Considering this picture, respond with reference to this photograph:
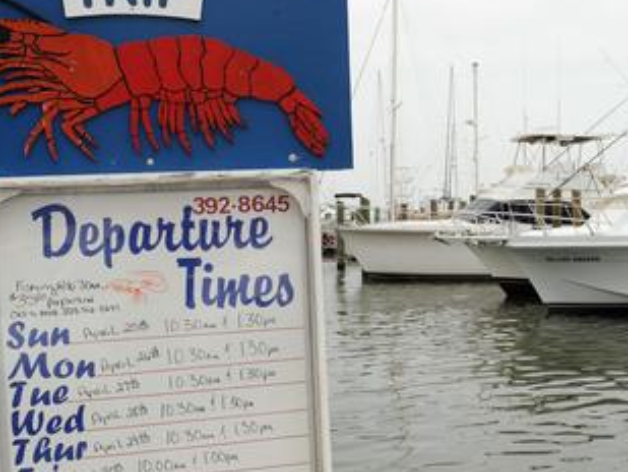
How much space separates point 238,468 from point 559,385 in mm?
9036

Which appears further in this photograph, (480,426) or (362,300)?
(362,300)

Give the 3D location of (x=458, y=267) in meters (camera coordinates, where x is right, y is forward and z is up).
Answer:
(4.70, 28.46, -1.03)

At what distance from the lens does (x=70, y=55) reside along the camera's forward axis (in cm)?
263

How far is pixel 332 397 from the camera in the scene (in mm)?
10856

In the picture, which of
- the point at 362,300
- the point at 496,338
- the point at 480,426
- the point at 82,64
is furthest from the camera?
the point at 362,300

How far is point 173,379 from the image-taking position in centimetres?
274

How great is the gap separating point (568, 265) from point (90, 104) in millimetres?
16540

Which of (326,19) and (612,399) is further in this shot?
(612,399)

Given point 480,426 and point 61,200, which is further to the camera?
point 480,426

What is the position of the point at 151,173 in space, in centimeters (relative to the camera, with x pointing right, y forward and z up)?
(-48, 267, 18)

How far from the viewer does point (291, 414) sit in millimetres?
2811

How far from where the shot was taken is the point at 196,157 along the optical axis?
8.89 ft

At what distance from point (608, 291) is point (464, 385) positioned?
773 cm

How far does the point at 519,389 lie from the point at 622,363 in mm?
2444

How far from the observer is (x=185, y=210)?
2.75m

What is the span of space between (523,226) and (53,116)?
821 inches

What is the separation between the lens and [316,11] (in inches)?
107

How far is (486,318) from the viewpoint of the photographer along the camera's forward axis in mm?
18608

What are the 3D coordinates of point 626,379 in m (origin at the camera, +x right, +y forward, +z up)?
(4.08, 11.23, -1.87)

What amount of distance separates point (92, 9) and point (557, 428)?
7.43 meters

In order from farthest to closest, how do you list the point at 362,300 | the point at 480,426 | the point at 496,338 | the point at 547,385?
the point at 362,300
the point at 496,338
the point at 547,385
the point at 480,426

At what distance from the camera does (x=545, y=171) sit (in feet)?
104
